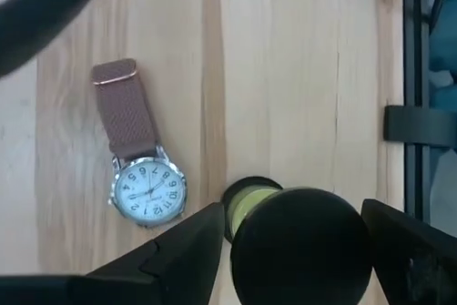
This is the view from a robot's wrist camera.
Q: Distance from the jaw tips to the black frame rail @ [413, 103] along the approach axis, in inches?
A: Close to 4.7 inches.
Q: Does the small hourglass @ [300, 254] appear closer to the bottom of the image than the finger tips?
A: Yes.
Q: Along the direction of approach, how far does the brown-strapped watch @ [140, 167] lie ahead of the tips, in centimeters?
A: 4.9 centimeters in the pointing direction.
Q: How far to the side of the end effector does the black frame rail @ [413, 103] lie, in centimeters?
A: Something like 9.5 centimeters to the right.
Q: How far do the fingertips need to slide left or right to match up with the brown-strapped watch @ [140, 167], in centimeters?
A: Maybe 7.9 centimeters to the left.
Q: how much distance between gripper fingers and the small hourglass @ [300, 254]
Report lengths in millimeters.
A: It measures 25 millimeters.
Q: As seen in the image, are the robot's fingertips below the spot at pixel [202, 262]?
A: No.
